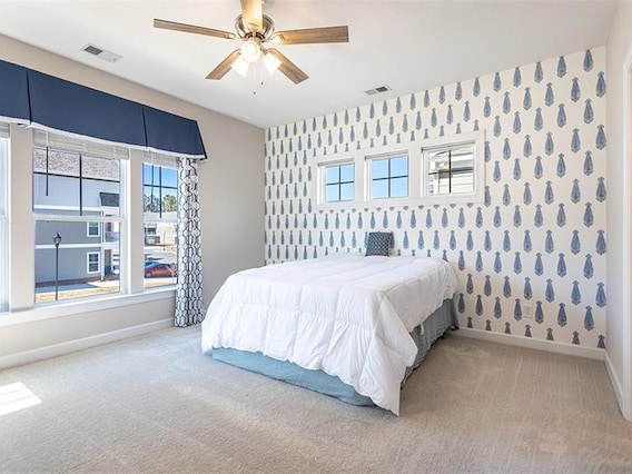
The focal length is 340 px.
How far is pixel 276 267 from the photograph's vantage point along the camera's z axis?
10.3ft

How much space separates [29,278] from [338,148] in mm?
3681

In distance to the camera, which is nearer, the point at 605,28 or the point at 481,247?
the point at 605,28

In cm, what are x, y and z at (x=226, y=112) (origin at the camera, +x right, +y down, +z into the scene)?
(-123, -169, 455)

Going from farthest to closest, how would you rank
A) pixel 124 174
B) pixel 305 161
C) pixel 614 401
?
pixel 305 161
pixel 124 174
pixel 614 401

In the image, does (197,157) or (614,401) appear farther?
(197,157)

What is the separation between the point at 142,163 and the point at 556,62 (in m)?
4.30

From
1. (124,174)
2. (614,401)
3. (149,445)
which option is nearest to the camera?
(149,445)

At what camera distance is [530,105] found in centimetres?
339

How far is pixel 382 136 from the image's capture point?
4244 millimetres

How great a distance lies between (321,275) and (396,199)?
6.01 feet

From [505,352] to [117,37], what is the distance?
4.41 meters

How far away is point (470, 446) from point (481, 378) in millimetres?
955

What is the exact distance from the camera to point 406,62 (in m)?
3.27

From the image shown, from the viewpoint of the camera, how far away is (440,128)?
3.85m

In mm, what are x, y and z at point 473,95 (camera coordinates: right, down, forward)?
(1662, -1505, 3656)

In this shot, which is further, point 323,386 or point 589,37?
point 589,37

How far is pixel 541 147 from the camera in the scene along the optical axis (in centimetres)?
334

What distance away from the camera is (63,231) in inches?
125

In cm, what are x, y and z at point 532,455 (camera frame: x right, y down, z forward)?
(108, 109, 174)

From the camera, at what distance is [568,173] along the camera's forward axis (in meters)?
3.22

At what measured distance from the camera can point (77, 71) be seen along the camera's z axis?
3111mm

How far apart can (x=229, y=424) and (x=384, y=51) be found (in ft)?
10.4
